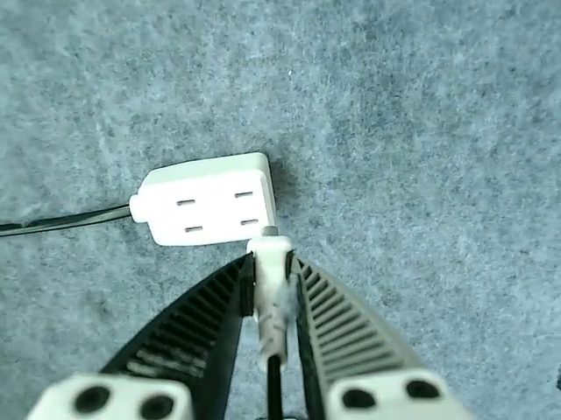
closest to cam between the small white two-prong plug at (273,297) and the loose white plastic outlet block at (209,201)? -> the small white two-prong plug
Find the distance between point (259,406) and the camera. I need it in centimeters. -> 23.0 centimeters
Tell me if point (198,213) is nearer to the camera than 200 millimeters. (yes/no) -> yes
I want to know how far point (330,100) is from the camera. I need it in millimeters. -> 151 millimeters
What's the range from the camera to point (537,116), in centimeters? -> 16.1 centimeters
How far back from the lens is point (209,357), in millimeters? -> 87 millimeters
